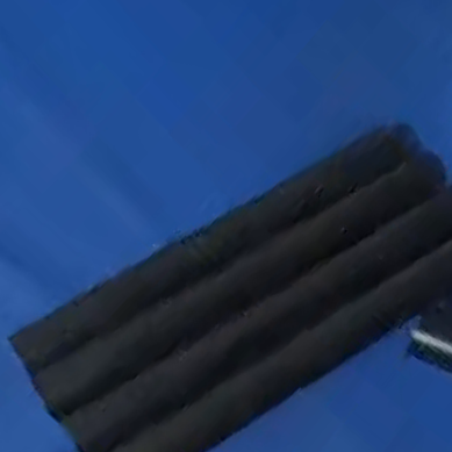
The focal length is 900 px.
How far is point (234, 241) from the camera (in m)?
0.450
